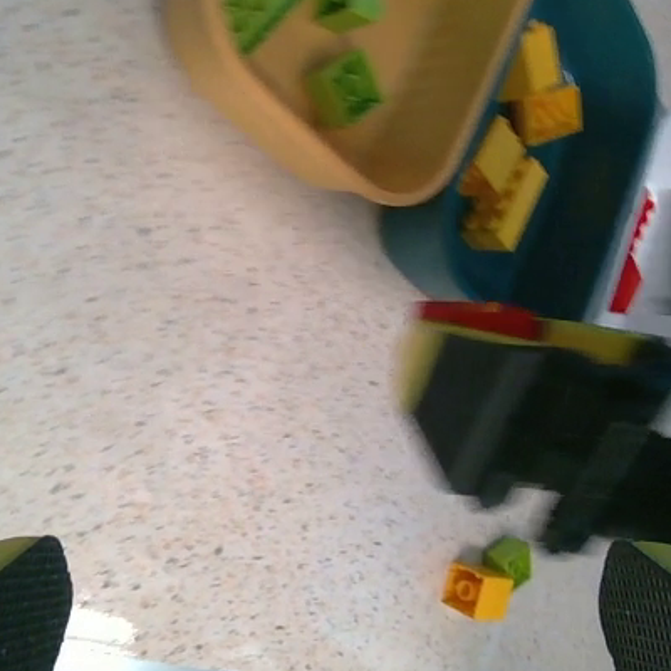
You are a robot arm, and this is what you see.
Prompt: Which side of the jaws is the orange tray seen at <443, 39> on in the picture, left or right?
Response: right

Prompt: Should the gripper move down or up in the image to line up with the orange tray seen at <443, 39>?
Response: up

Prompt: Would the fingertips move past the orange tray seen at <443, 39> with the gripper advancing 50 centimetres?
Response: yes

